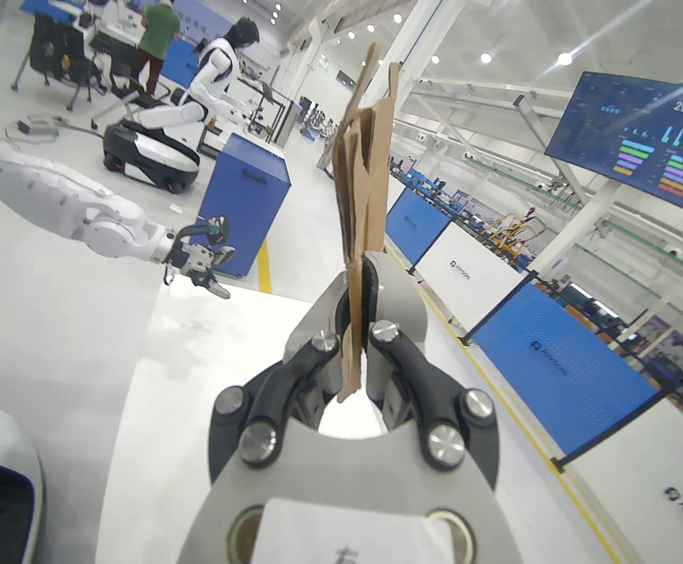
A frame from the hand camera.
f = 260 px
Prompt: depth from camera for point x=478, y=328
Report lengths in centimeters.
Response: 341.1 centimeters.

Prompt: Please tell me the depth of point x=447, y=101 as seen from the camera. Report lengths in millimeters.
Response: Roughly 5852 millimeters.

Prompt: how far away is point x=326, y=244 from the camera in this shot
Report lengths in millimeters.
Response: I'd estimate 3559 millimeters.

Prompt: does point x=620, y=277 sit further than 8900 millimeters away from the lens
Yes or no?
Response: No.

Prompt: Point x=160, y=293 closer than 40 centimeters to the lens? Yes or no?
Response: No.

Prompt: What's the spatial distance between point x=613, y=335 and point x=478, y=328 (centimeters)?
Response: That's roughly 138.1 centimeters.

